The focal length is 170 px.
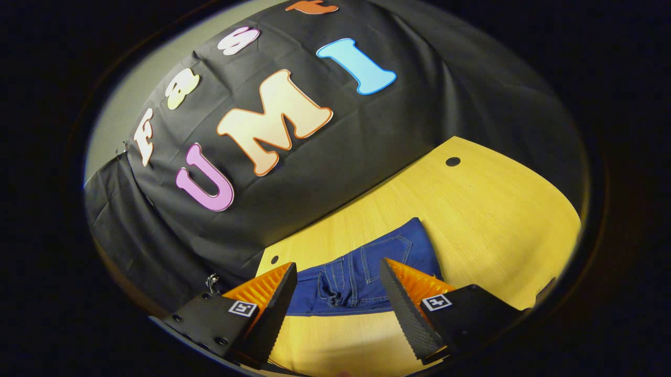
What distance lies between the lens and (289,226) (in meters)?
0.689

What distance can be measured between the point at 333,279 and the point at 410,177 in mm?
445

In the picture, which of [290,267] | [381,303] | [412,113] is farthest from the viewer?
[412,113]

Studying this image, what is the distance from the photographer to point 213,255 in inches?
28.31

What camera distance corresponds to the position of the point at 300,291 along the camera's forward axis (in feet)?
1.315

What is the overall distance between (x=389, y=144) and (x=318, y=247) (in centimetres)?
48.5

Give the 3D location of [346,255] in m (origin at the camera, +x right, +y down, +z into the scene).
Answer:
(0.025, 0.179, 0.396)

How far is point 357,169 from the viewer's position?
59.5 cm

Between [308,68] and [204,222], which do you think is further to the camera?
[204,222]

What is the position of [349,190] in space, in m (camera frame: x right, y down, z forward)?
(0.051, -0.011, 0.634)

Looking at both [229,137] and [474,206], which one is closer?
[474,206]

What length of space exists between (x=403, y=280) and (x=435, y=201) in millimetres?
381

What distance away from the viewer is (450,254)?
0.885 ft

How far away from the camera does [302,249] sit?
60.7 centimetres

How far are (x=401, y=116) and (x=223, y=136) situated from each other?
2.083 feet

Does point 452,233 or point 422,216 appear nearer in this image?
point 452,233

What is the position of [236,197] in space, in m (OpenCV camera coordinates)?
(-0.393, 0.019, 0.578)

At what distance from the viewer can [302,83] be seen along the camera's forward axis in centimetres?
42.3

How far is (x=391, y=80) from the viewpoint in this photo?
43.3cm

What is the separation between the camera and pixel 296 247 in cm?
63.6

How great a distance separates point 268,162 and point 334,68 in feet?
1.417

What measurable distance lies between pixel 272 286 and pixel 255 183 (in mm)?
546

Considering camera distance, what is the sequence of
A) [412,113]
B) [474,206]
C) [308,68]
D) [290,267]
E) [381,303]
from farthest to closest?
1. [412,113]
2. [308,68]
3. [474,206]
4. [381,303]
5. [290,267]
